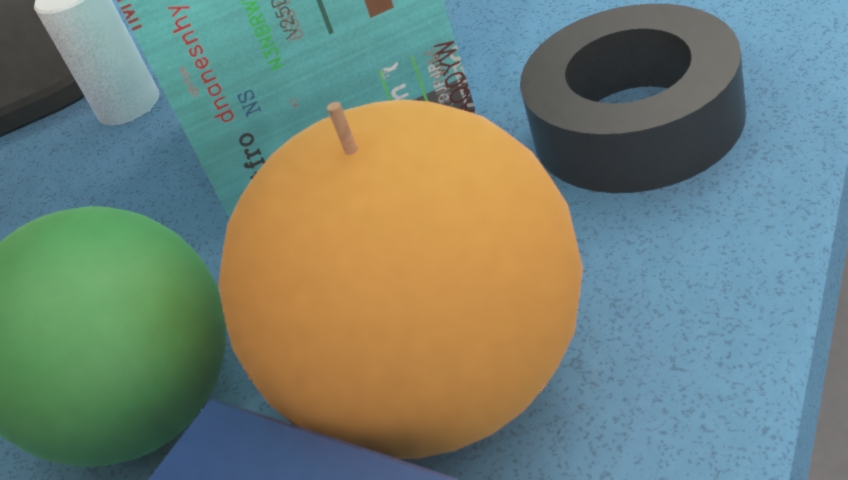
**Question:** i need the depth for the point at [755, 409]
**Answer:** About 21.6cm

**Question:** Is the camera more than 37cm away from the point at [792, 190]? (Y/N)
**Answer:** N

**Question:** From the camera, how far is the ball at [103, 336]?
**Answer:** About 21.5cm

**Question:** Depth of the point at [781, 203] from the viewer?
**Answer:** About 25.5cm

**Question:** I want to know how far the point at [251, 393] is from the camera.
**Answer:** About 25.6cm

